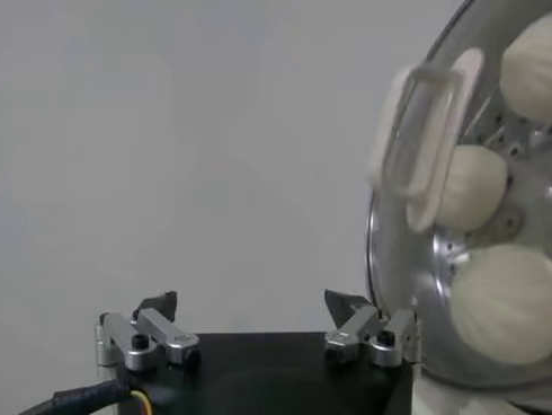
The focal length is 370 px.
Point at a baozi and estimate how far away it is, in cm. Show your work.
Pixel: (505, 305)
Edge pixels: (511, 245), (511, 363)
Apparent size = 363 - 245 = 118 px
Physical size: about 7.8 cm
Distance from the camera = focal length * physical size / apparent size = 370 * 7.8 / 118 = 24.5 cm
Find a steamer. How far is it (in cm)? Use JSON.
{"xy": [434, 296], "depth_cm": 33.8}
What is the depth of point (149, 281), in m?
0.639
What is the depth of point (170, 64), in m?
0.584
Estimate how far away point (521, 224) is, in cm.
28.2
